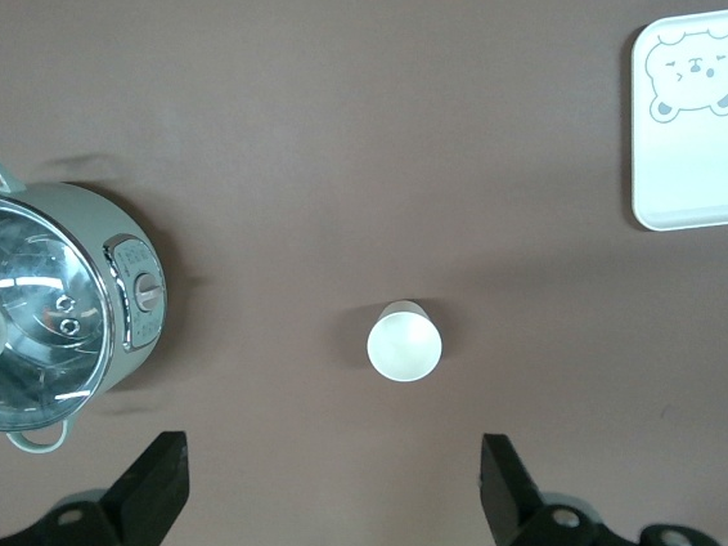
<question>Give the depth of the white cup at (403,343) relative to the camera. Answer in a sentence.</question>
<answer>The white cup at (403,343) sits about 513 mm away.</answer>
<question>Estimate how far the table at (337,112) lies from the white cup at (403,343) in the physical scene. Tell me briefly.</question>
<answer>Best guess: 263 mm.</answer>
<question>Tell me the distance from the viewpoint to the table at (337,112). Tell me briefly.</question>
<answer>555 mm from the camera.</answer>
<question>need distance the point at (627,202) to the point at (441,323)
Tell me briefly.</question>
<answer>251 mm or so.</answer>
